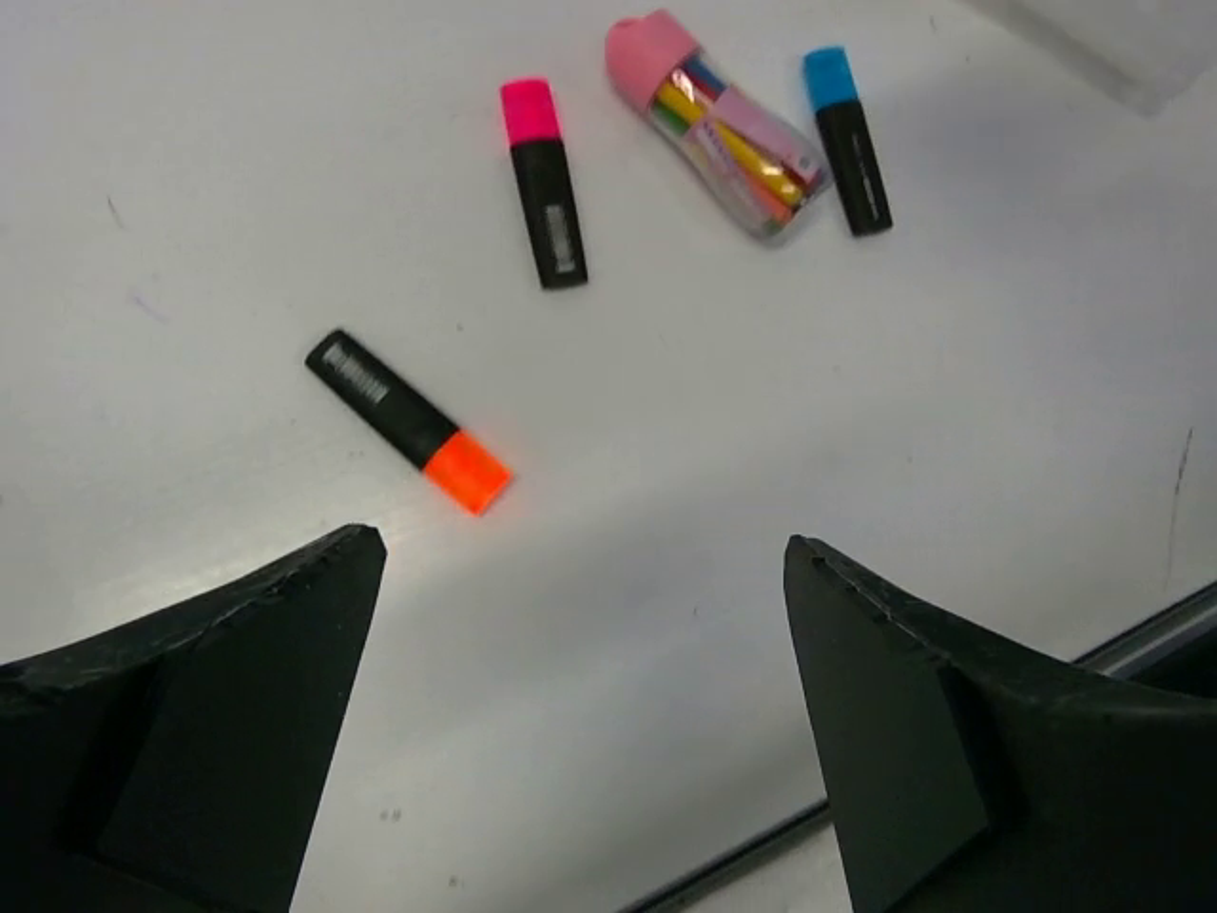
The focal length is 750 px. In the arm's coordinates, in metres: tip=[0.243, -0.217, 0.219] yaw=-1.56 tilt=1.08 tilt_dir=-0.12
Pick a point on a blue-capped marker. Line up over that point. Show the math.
Blue-capped marker: pixel (826, 67)
Going straight down, the gripper lands at: (493, 579)
Offset right in the picture ≈ 0.168 m
Offset up in the picture ≈ 0.278 m
Picture right, in the arm's axes = (cos(yaw), sin(yaw)) = (cos(-1.56), sin(-1.56)) = (0.011, -1.000)
Picture up, in the arm's axes = (-sin(yaw), cos(yaw)) = (1.000, 0.011)
Move = offset right × picture right + offset up × picture up = 0.168 × (0.011, -1.000) + 0.278 × (1.000, 0.011) = (0.280, -0.165) m
New position = tip + move = (0.243, -0.217) + (0.280, -0.165) = (0.523, -0.382) m
Distance to move = √(0.280² + (-0.165)²) = 0.325 m
Lined up before the move (within 0.02 m)? 0.325 ≥ 0.02, so no
